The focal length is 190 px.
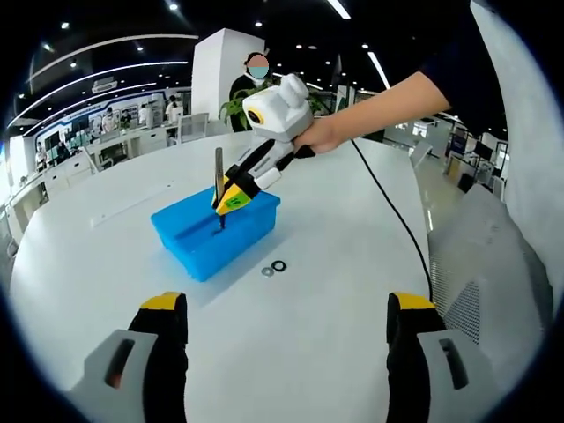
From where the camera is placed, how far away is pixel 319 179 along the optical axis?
20.27 inches

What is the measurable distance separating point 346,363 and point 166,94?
6.277 m

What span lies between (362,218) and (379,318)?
21.8 cm

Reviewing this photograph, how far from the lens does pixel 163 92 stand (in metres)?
3.766

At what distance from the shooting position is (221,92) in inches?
96.59

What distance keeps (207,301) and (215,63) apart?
3454 mm

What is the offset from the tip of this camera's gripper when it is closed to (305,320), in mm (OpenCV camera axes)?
(17, 53, 54)

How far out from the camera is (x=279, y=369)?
122 mm

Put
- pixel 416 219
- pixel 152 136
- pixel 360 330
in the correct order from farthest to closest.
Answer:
1. pixel 152 136
2. pixel 416 219
3. pixel 360 330

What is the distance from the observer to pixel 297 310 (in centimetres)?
18.0

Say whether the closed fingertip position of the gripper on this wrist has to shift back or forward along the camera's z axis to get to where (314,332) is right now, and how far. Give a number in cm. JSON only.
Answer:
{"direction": "forward", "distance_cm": 4.2}

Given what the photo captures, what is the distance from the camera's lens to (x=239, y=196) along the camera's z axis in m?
0.231

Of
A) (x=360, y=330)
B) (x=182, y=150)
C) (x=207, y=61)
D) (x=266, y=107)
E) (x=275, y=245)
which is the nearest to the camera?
(x=360, y=330)

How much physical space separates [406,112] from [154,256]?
41.6 centimetres

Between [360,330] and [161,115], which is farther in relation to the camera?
[161,115]

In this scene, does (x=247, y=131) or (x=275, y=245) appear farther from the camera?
(x=247, y=131)

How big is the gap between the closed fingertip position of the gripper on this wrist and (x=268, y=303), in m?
0.084

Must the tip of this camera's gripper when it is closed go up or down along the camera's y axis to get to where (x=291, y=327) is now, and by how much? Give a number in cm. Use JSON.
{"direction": "down", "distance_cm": 5.7}

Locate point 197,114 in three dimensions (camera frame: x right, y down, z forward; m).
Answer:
(-1.167, -1.310, 2.026)

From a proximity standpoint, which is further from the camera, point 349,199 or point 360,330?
point 349,199

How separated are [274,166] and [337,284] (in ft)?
0.542

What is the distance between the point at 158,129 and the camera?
189.7cm

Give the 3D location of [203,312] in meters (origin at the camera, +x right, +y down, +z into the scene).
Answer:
(-0.088, 0.106, 0.164)

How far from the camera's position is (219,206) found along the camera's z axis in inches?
9.18

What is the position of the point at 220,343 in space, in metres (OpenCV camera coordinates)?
(-0.062, 0.125, 0.138)

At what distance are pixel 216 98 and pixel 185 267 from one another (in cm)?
318.3

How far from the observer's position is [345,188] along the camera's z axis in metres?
0.474
